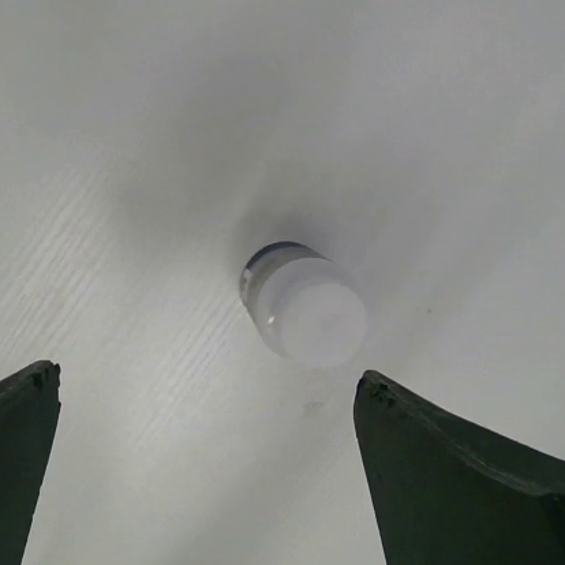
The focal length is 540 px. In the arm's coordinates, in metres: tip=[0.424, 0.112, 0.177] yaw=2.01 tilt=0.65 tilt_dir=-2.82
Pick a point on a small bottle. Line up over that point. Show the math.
Small bottle: at (307, 310)
Where the gripper would land: (182, 281)
Gap right in the picture: about 0.050 m
Gap up in the picture: about 0.002 m
Picture right, in the arm's axes = (cos(yaw), sin(yaw)) = (cos(2.01), sin(2.01)) = (-0.425, 0.905)
Picture up, in the arm's axes = (-sin(yaw), cos(yaw)) = (-0.905, -0.425)
Move = gap right * picture right + gap up * picture up = 0.050 * (-0.425, 0.905) + 0.002 * (-0.905, -0.425) = (-0.023, 0.044) m
New position = tip + move = (0.424, 0.112) + (-0.023, 0.044) = (0.401, 0.156) m
Length of the move = sqrt((-0.023)^2 + 0.044^2) = 0.050 m
Already lined up (within 0.02 m)? 0.050 >= 0.02, so no
